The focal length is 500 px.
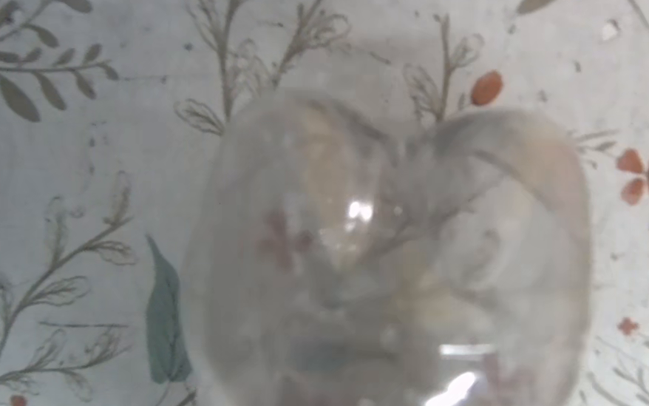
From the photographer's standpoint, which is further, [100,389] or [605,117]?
[100,389]

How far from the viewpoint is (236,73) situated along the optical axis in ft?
0.398

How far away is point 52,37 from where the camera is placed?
0.130 metres

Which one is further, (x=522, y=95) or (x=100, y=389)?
(x=100, y=389)

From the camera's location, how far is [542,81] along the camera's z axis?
108mm

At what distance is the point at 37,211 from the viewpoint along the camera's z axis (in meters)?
0.133

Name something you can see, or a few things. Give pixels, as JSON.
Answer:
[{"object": "clear bottle", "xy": [384, 329]}]

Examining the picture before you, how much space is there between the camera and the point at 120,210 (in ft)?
0.423

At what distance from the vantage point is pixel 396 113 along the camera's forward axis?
0.114 m

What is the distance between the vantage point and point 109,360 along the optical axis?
13.2 centimetres

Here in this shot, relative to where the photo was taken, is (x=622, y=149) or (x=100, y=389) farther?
(x=100, y=389)

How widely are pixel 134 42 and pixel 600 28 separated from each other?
0.107m

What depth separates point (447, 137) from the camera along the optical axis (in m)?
0.111

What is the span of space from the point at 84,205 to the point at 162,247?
23mm

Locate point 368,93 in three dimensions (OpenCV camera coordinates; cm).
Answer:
(1.0, -2.3, 11.5)

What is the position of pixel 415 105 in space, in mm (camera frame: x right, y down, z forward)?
(21, -20, 114)

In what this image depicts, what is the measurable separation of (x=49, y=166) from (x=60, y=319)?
0.037 metres

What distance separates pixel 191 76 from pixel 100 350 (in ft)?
0.230
